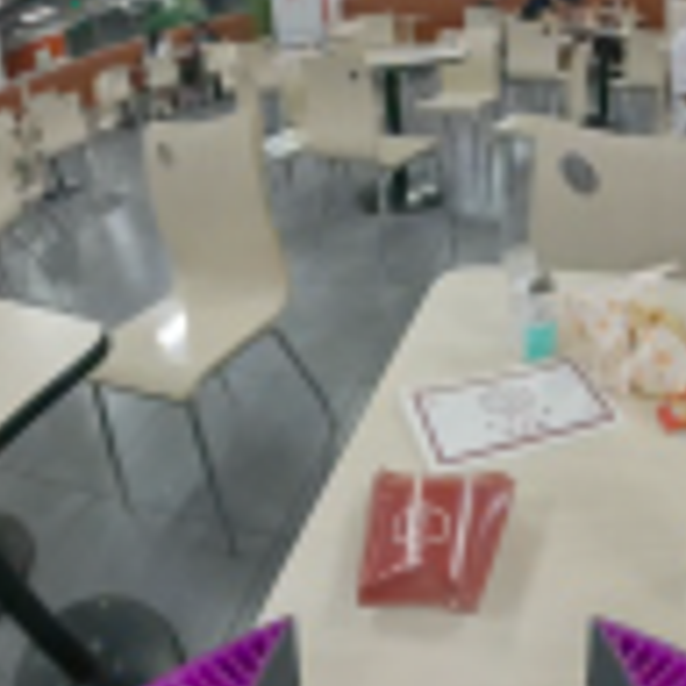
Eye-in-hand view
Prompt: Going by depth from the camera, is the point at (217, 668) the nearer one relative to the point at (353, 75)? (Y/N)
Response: Y

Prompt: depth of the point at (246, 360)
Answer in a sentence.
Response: The range from the camera to the point at (246, 360) is 2.06m.

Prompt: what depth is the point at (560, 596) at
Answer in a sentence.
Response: From the look of it, the point at (560, 596) is 0.35m from the camera.

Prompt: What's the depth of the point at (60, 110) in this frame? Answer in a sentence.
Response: In camera coordinates, the point at (60, 110) has a depth of 4.21m.

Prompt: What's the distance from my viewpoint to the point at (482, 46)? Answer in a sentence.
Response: From where the picture was taken, the point at (482, 46) is about 2.99m away.

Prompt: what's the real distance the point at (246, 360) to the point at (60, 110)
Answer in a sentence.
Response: The direct distance between the point at (246, 360) and the point at (60, 110) works out to 3.42m.

